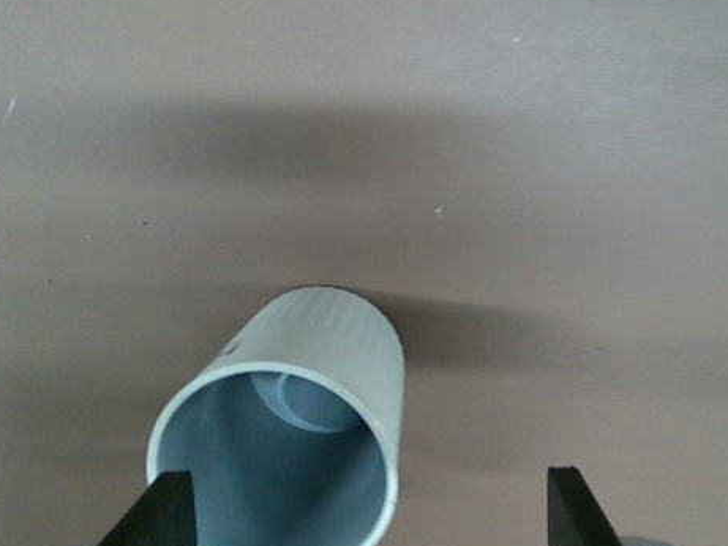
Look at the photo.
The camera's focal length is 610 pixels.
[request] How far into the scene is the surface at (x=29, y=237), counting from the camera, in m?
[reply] About 0.305 m.
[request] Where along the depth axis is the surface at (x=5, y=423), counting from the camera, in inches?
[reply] About 13.2 in.
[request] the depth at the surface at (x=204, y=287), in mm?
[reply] About 300 mm.
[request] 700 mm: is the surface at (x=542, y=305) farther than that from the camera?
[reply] No.
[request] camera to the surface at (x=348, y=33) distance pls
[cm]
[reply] About 26.1 cm.
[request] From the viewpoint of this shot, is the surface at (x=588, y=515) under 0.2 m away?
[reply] Yes.
